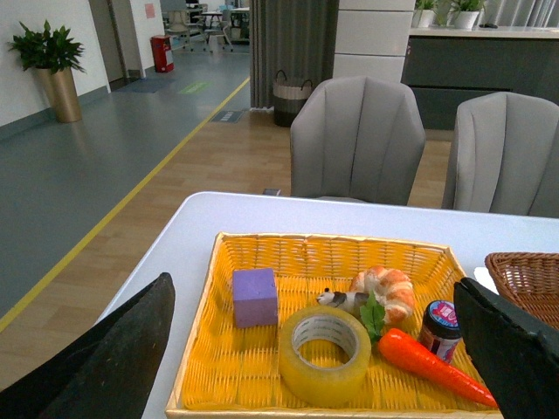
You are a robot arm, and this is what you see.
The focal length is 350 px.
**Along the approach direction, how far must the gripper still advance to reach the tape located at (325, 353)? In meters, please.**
about 0.232m

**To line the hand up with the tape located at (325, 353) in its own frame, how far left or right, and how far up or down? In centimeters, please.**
right: 5.3cm / down: 32.4cm

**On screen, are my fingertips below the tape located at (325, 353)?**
no

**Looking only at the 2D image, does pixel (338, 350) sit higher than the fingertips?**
no

